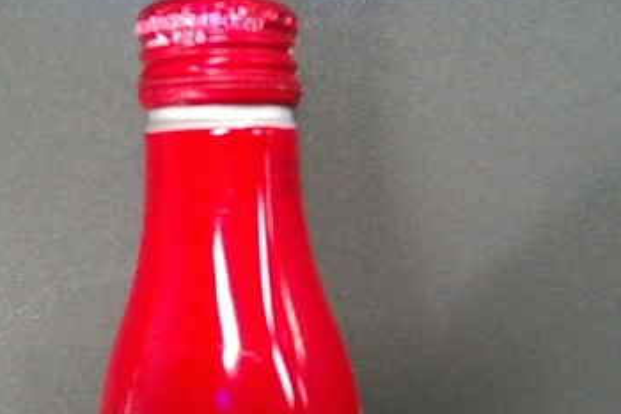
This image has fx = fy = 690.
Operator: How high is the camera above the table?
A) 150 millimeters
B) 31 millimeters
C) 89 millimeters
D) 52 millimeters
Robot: A) 150 millimeters
